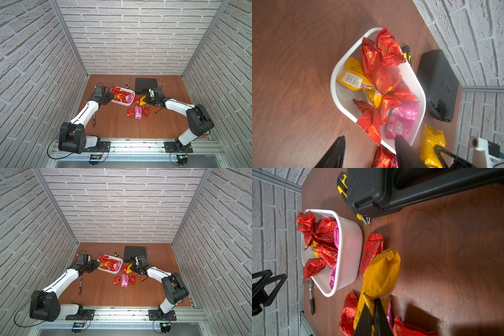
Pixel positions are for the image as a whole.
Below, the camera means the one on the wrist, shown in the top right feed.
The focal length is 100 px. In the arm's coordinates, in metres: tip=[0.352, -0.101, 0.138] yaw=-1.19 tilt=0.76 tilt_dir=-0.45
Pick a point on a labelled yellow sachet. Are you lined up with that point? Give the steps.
Labelled yellow sachet: pixel (351, 76)
Going straight down, the gripper lands at: (336, 110)
Offset right in the image ≈ 0.017 m
Offset up in the image ≈ 0.064 m
Image right, in the arm's axes = (cos(yaw), sin(yaw)) = (cos(-1.19), sin(-1.19)) = (0.372, -0.928)
Image up, in the arm's axes = (-sin(yaw), cos(yaw)) = (0.928, 0.372)
Move = offset right × image right + offset up × image up = 0.017 × (0.372, -0.928) + 0.064 × (0.928, 0.372) = (0.066, 0.008) m
Goal = tip + move = (0.352, -0.101) + (0.066, 0.008) = (0.418, -0.093) m
Length of the move = √(0.066² + 0.008²) = 0.066 m
Lined up (within 0.02 m)? 0.066 ≥ 0.02, so no
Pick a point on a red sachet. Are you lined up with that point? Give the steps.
Red sachet: pixel (369, 122)
Going straight down, the gripper lands at: (336, 110)
Offset right in the image ≈ 0.030 m
Offset up in the image ≈ -0.006 m
Image right, in the arm's axes = (cos(yaw), sin(yaw)) = (cos(-1.19), sin(-1.19)) = (0.372, -0.928)
Image up, in the arm's axes = (-sin(yaw), cos(yaw)) = (0.928, 0.372)
Move = offset right × image right + offset up × image up = 0.030 × (0.372, -0.928) + (-0.006) × (0.928, 0.372) = (0.006, -0.030) m
Goal = tip + move = (0.352, -0.101) + (0.006, -0.030) = (0.358, -0.131) m
Length of the move = √(0.006² + (-0.030)²) = 0.031 m
Lined up (within 0.02 m)? 0.031 ≥ 0.02, so no
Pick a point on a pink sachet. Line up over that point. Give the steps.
Pink sachet: pixel (403, 118)
Going straight down, the gripper lands at: (336, 110)
Offset right in the image ≈ 0.151 m
Offset up in the image ≈ -0.028 m
Image right, in the arm's axes = (cos(yaw), sin(yaw)) = (cos(-1.19), sin(-1.19)) = (0.372, -0.928)
Image up, in the arm's axes = (-sin(yaw), cos(yaw)) = (0.928, 0.372)
Move = offset right × image right + offset up × image up = 0.151 × (0.372, -0.928) + (-0.028) × (0.928, 0.372) = (0.030, -0.151) m
Goal = tip + move = (0.352, -0.101) + (0.030, -0.151) = (0.382, -0.252) m
Length of the move = √(0.030² + (-0.151)²) = 0.154 m
Lined up already (within 0.02 m)? 0.154 ≥ 0.02, so no
